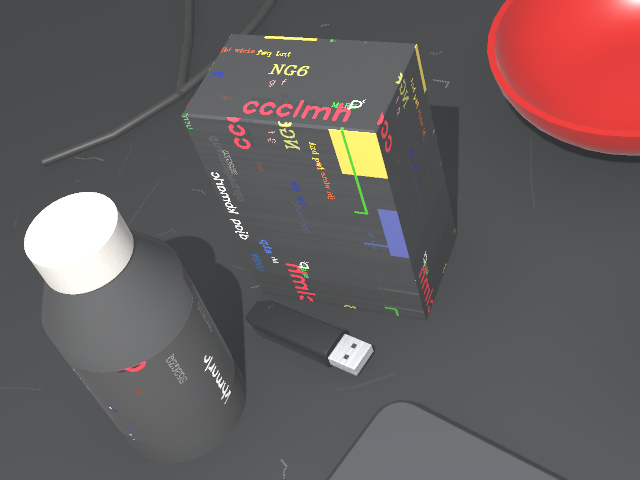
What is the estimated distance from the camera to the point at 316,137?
314mm

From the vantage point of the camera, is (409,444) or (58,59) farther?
(58,59)

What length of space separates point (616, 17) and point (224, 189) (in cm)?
20.7

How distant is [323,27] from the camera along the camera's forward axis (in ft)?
1.665

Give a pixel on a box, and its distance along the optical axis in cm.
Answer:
[328,169], 32.4 cm

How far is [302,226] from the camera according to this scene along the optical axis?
1.165 ft

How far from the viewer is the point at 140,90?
51.0cm

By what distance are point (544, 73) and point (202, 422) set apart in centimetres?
21.3

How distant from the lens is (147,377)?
32.1cm

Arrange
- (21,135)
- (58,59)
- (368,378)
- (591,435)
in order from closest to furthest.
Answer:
(591,435) < (368,378) < (21,135) < (58,59)

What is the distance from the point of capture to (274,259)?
0.379 meters

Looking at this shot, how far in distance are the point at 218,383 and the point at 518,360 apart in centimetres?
10.6

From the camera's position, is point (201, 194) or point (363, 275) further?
point (201, 194)

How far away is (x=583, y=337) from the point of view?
355 mm

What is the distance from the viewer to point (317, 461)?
0.348 metres

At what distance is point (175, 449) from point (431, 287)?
11.1cm

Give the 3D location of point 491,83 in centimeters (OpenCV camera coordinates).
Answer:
(7.8, -7.1, 45.1)

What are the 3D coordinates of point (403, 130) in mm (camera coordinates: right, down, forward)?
(27, -36, 324)
